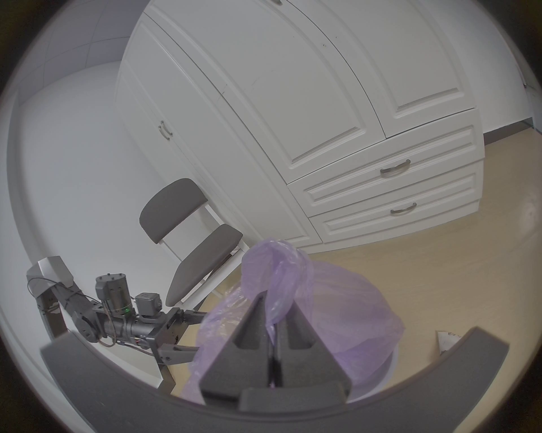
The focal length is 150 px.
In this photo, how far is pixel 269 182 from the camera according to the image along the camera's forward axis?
62.0cm

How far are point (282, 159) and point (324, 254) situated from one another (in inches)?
21.70

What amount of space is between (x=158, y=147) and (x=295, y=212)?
91.9cm

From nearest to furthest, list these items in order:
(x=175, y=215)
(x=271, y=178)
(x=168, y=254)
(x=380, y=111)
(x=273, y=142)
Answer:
(x=380, y=111) → (x=273, y=142) → (x=271, y=178) → (x=175, y=215) → (x=168, y=254)

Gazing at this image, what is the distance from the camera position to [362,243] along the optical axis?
64.8cm

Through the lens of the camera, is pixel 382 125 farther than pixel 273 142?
No

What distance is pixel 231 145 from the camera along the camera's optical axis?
56.6cm

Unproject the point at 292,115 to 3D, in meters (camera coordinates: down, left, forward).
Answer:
(-0.334, -0.070, 0.417)

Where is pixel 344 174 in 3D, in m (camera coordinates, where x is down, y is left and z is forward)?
(-0.152, -0.260, 0.474)

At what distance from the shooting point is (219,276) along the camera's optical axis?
19.19 inches

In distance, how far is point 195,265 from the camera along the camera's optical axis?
0.519 meters

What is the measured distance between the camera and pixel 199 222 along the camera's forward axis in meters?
1.098

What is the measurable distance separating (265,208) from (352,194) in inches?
15.87

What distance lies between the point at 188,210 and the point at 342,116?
31.83 inches

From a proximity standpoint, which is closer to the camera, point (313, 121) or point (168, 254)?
point (313, 121)

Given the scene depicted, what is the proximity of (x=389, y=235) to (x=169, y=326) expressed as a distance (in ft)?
2.659

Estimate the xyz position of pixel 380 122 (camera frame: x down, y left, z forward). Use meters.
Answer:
(-0.285, -0.329, 0.326)

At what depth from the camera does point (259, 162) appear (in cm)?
57.5

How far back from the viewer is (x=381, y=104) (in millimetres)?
293

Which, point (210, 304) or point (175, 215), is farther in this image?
point (210, 304)

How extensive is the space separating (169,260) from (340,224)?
3.914 feet

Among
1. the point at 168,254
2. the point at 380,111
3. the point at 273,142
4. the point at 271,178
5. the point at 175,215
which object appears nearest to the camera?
the point at 380,111

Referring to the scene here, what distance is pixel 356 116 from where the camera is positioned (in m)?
0.347
